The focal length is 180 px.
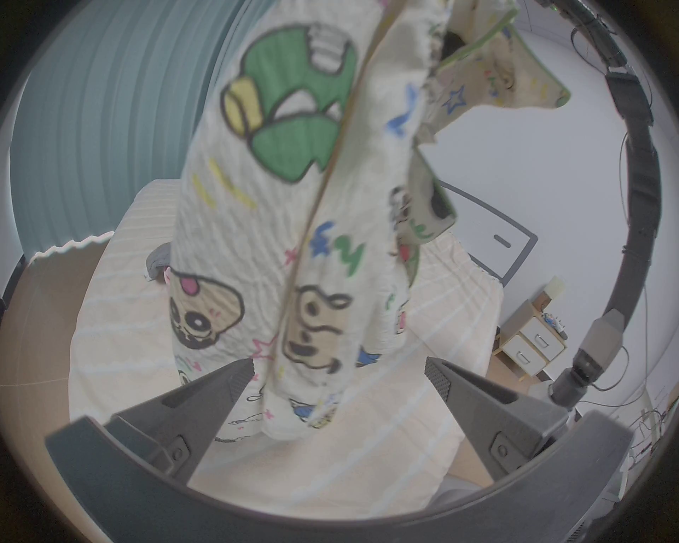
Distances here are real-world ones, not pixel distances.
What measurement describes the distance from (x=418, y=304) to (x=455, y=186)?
4.521 feet

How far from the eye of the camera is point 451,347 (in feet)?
1.353

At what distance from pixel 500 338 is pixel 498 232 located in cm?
82.0

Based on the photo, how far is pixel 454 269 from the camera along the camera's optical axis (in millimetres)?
891

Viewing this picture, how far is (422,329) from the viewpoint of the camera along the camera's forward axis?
44.0cm

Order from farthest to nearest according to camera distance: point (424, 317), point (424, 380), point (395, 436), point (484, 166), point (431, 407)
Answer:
point (484, 166)
point (424, 317)
point (424, 380)
point (431, 407)
point (395, 436)

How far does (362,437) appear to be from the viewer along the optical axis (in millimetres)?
201

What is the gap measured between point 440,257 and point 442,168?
100.1 centimetres

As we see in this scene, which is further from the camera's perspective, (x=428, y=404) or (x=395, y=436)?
(x=428, y=404)

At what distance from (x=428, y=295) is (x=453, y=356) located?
24.0cm

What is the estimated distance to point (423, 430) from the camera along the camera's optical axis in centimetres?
22.3

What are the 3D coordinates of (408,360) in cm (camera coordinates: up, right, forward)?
(-18.6, 14.7, 34.7)

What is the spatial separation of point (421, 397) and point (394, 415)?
0.239 ft

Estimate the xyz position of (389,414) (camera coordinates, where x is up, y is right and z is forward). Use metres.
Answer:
(-0.228, 0.081, 0.239)

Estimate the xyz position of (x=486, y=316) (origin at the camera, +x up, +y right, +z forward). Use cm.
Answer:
(-18.6, 61.6, 61.9)

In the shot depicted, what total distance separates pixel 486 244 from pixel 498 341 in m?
0.769

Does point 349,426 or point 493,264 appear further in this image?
point 493,264

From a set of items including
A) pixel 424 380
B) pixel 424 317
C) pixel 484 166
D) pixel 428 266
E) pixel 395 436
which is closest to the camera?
pixel 395 436

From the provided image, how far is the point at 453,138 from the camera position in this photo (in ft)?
4.001

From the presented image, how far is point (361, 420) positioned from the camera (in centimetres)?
22.3

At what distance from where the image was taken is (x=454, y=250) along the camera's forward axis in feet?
3.542

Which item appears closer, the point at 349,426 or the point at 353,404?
the point at 349,426

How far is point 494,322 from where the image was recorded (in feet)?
2.003
